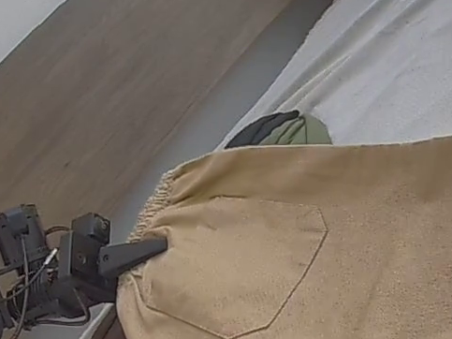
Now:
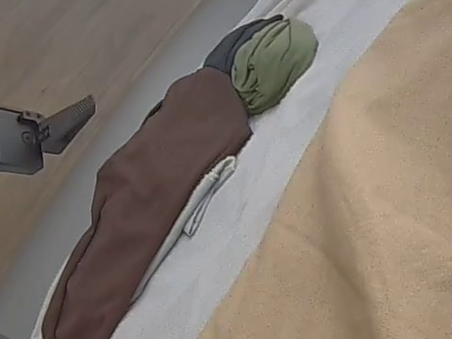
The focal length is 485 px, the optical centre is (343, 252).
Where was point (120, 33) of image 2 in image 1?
[141, 110]
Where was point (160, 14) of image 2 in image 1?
[180, 92]
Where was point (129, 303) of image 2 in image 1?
out of view
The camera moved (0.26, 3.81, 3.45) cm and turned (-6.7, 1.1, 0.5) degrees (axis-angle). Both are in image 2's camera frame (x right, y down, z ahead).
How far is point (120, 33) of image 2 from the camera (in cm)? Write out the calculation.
Same point in image 1: (141, 110)
Lens distortion: too large to triangulate
Depth by eye ≈ 92.7 cm
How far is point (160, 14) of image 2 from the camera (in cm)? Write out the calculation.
Same point in image 1: (180, 92)
Lens distortion: too large to triangulate
Depth by eye ≈ 97.4 cm
